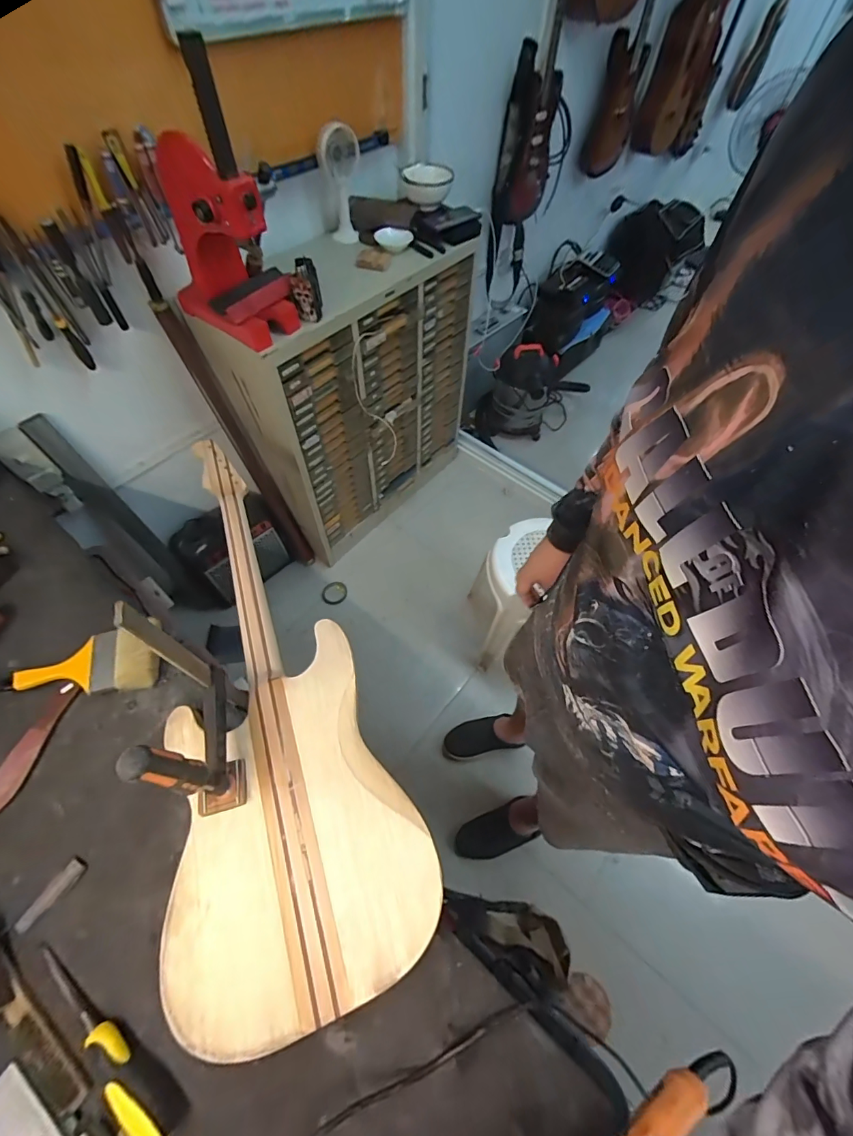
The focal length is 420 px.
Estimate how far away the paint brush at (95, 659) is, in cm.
65.9
